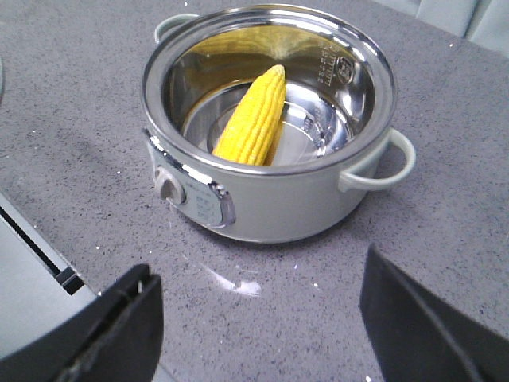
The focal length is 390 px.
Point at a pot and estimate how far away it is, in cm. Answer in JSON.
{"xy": [203, 64], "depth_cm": 43.4}
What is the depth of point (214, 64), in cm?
44.3
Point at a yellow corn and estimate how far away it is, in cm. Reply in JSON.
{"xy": [246, 138], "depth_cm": 37.7}
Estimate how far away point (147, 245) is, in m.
0.41
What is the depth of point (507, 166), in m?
0.48
